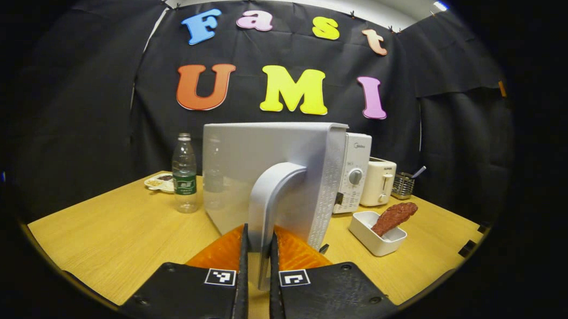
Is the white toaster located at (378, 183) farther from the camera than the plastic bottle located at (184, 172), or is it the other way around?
The white toaster.

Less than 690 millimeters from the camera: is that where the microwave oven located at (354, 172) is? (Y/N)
Y.

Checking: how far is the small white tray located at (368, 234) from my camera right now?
288 millimeters.

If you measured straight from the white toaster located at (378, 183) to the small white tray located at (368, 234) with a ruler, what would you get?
232 millimeters.

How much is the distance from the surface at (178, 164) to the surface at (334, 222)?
412 millimeters.

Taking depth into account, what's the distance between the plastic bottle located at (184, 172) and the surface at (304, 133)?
340 millimeters.

